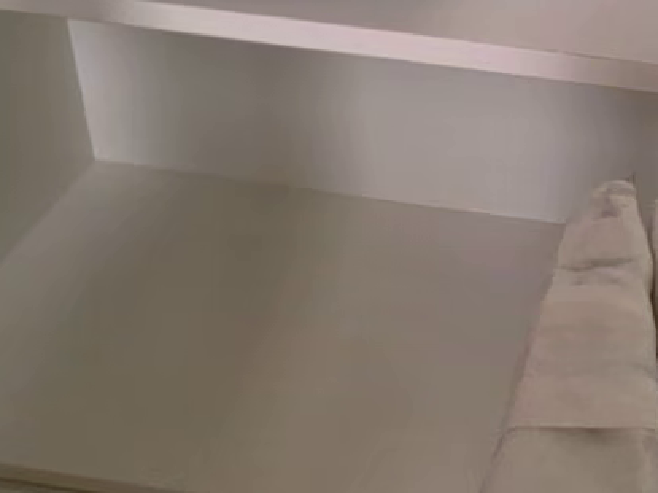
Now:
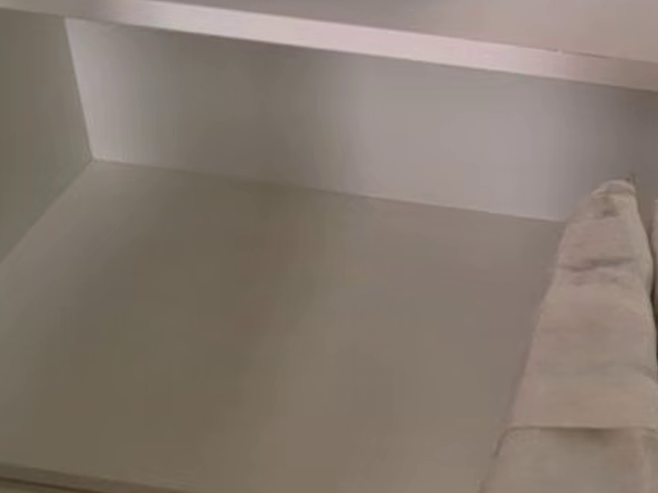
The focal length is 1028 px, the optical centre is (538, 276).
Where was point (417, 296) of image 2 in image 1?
[418, 298]
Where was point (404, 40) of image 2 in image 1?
[412, 41]
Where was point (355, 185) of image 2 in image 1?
[356, 187]
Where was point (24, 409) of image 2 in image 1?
[26, 410]
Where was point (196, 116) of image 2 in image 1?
[197, 118]
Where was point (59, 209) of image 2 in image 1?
[60, 210]
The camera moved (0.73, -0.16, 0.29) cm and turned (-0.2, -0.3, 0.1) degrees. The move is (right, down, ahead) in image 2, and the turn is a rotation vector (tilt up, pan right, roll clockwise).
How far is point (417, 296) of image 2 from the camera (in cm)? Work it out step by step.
Match in image 1: (418, 298)
Lens distortion: small
With the camera's turn undone = (418, 298) rotated by (0.2, 0.3, -0.1) degrees = (423, 295)
Shift in x = 423 - 417 = 6 px, too small to triangulate
Depth by eye ~ 110.2 cm
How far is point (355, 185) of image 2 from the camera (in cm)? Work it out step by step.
Match in image 1: (356, 187)
Lens distortion: small
With the camera's turn undone = (356, 187) rotated by (0.2, 0.3, -0.1) degrees = (361, 184)
Shift in x = 361 - 355 = 6 px, too small to triangulate
Depth by eye ~ 123.7 cm
